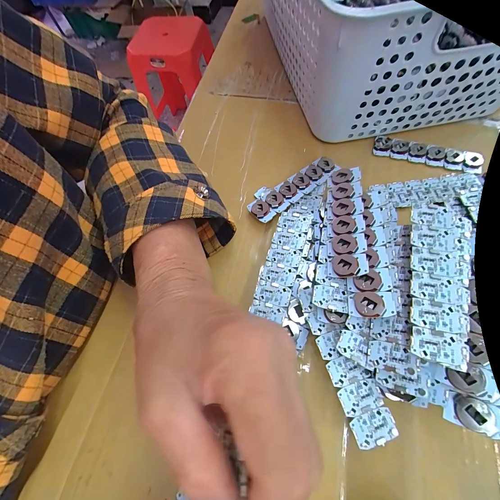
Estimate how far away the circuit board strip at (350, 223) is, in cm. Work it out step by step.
Endpoints: (341, 168), (349, 277)
Real span ≈ 9.3 cm
Span in the image = √((349 − 341)² + (277 − 168)²) = 109 px
Focal length ≈ 250 px
Depth = focal length × real span / span in the image = 250 × 9.3 / 109 = 21.3 cm
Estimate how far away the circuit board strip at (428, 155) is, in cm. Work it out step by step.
Endpoints: (373, 145), (483, 165)
Real span ≈ 12.1 cm
Span in the image = √((483 − 373)² + (165 − 145)²) = 112 px
Depth = focal length × real span / span in the image = 250 × 12.1 / 112 = 27.0 cm
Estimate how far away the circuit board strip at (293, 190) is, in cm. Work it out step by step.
Endpoints: (251, 214), (329, 159)
Real span ≈ 9.8 cm
Span in the image = √((329 − 251)² + (214 − 159)²) = 95 px
Depth = focal length × real span / span in the image = 250 × 9.8 / 95 = 25.8 cm
